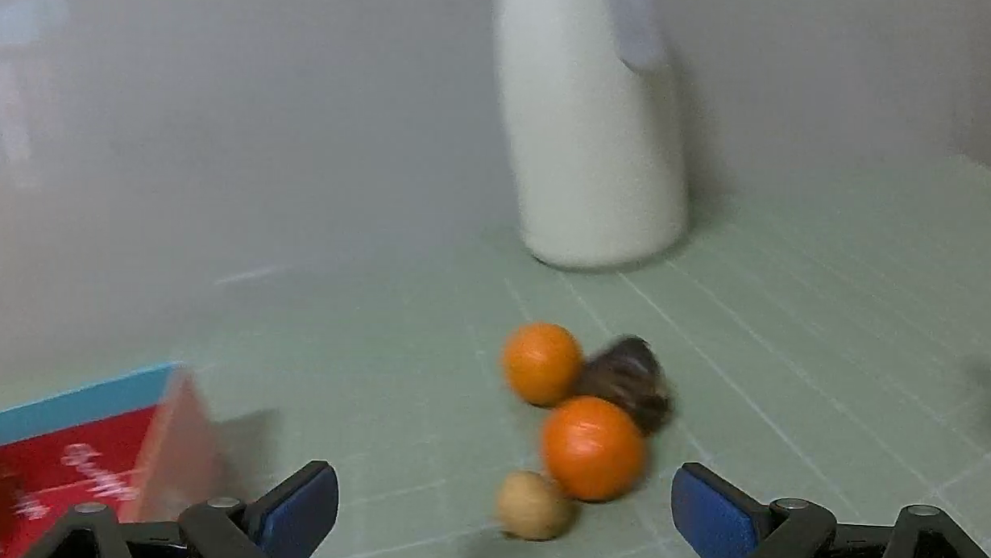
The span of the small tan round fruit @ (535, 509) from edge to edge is 29 millimeters.
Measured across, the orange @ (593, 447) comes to 37 millimeters.
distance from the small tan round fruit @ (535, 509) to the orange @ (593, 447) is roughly 31 millimeters
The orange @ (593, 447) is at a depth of 216 millimeters.
